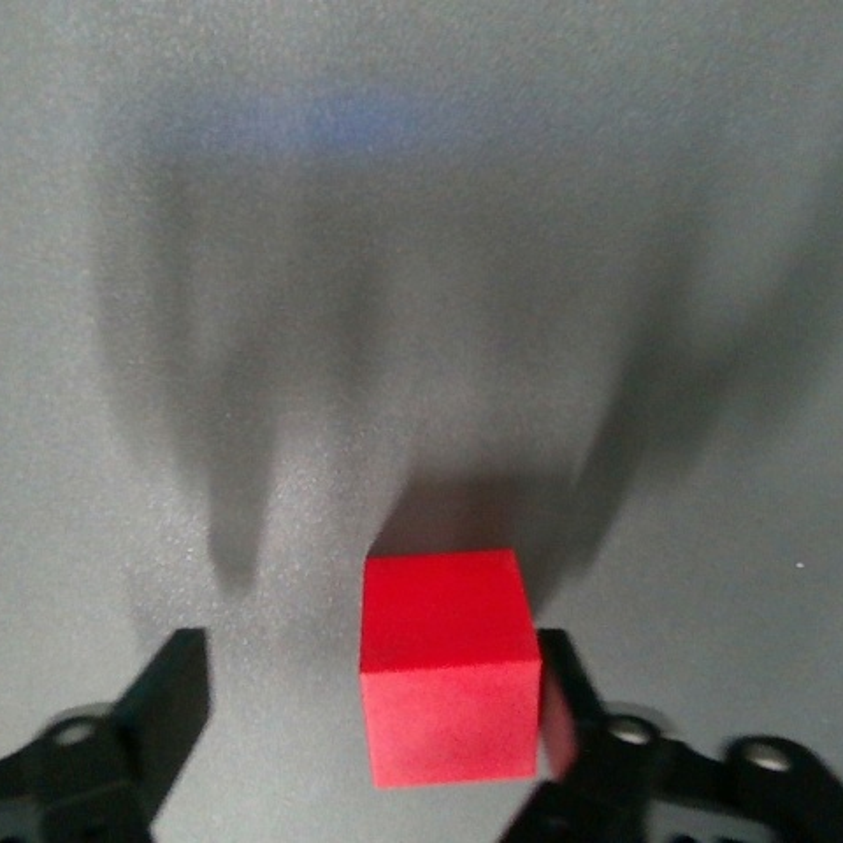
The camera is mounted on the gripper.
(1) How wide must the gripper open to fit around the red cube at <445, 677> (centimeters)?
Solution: Close to 3 cm.
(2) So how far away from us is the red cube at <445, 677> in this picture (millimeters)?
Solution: Roughly 126 mm.
